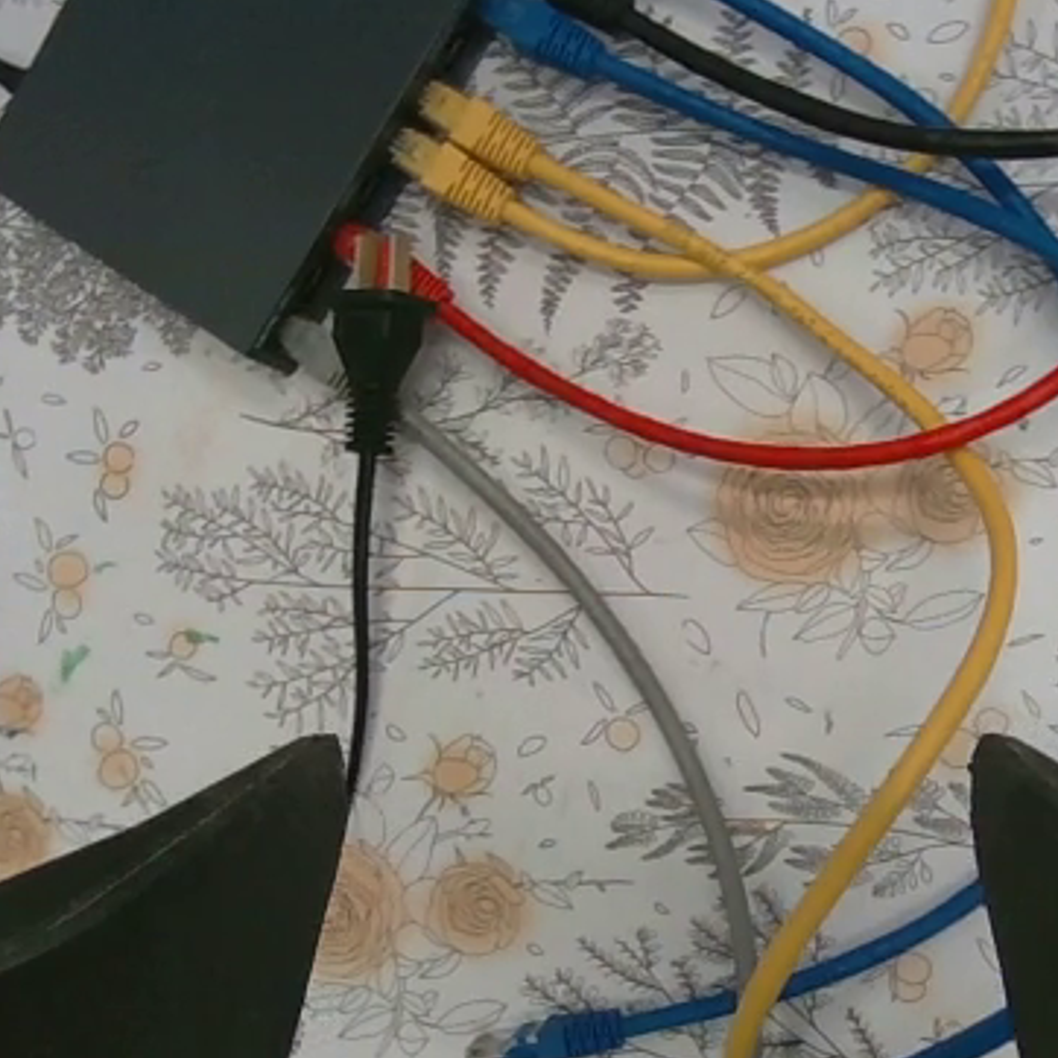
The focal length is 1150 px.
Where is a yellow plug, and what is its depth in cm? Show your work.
Position in the image: (466, 121)
Edge pixels: (424, 91), (533, 164)
Apparent span = √((533 − 424)² + (164 − 91)²) = 131 px
Physical span ≈ 3.5 cm
Depth = focal length × physical span ÷ apparent span = 1150 × 3.5 ÷ 131 = 30.7 cm
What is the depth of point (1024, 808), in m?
0.130
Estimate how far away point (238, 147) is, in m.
0.301
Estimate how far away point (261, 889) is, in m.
0.121
